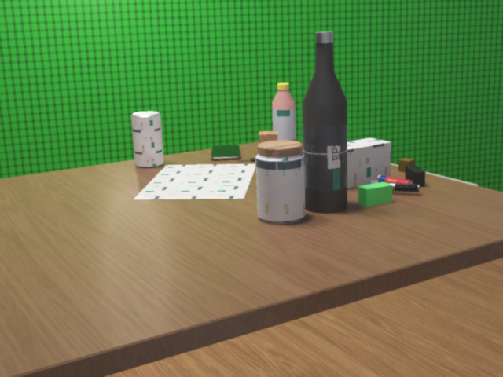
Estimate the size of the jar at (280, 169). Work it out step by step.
Actual size ≈ 13.5 cm
Edges: (280, 140), (280, 223)
Size in the image = 223 - 140 = 83 px
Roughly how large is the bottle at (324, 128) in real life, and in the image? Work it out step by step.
Actual size ≈ 30.1 cm
Edges: (324, 32), (324, 213)
Size in the image = 213 - 32 = 181 px
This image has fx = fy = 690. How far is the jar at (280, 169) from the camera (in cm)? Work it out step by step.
Depth = focal length × actual size / size in the image = 690 × 13.5 / 83 = 112.2 cm
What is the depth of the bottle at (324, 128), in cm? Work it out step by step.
Depth = focal length × actual size / size in the image = 690 × 30.1 / 181 = 114.7 cm
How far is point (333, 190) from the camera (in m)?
1.17
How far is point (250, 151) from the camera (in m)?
1.72
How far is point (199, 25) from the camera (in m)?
3.68
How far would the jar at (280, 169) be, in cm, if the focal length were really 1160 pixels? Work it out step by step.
Depth = focal length × actual size / size in the image = 1160 × 13.5 / 83 = 188.7 cm
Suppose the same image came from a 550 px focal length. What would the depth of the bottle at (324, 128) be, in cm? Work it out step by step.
Depth = focal length × actual size / size in the image = 550 × 30.1 / 181 = 91.5 cm
